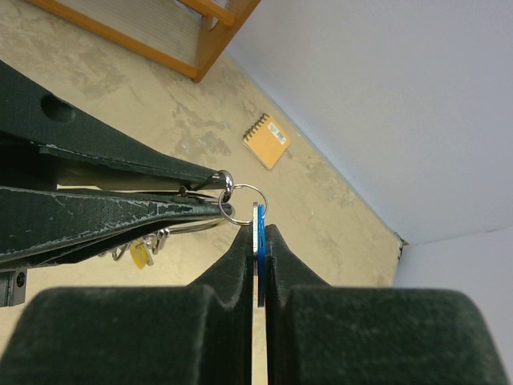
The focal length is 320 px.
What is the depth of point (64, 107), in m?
0.094
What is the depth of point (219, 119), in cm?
60.0
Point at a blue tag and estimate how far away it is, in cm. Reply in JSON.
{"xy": [262, 248], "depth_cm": 11.0}
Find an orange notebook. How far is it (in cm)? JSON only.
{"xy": [266, 139], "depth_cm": 64.2}
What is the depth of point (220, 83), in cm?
63.0
